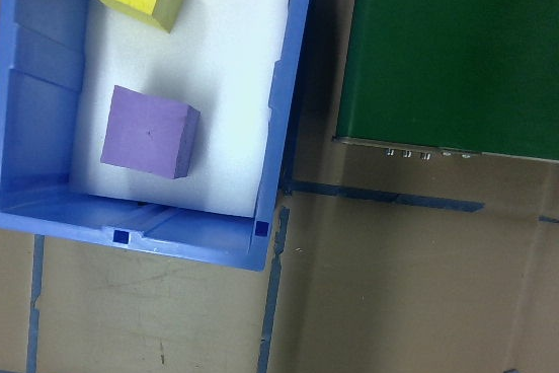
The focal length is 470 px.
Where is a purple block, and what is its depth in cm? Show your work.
Position in the image: (150, 129)
Opposite edges: (141, 170), (158, 97)
Apparent span = √((158 - 141)² + (170 - 97)²) = 75 px
Real span ≈ 5.7 cm
Depth = focal length · real span / apparent span = 470 · 5.7 / 75 = 35.7 cm
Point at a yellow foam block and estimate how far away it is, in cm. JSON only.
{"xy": [152, 0], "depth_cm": 35.0}
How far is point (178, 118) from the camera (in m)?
0.358
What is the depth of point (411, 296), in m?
0.456
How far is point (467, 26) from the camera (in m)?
0.352
